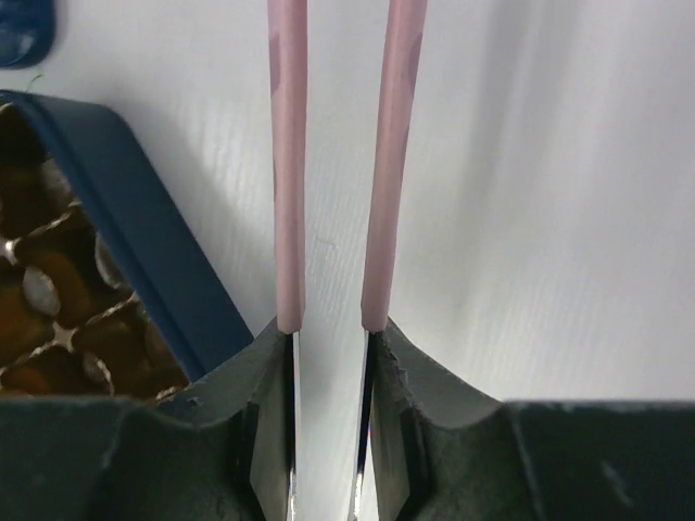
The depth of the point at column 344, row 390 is 9 in.
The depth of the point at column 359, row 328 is 9 in.
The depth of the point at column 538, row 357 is 9 in.
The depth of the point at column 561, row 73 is 8 in.
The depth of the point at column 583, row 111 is 8 in.
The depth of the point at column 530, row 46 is 8 in.
